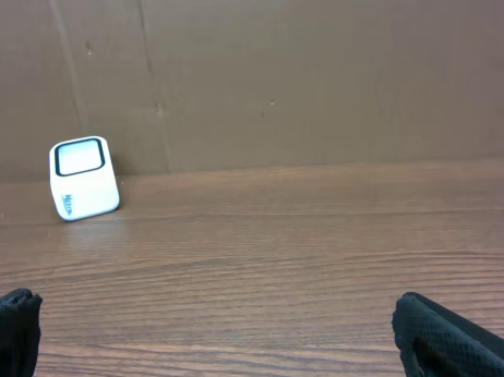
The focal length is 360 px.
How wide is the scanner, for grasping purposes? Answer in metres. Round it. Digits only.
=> 0.09
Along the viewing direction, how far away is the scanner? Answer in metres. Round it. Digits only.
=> 0.51
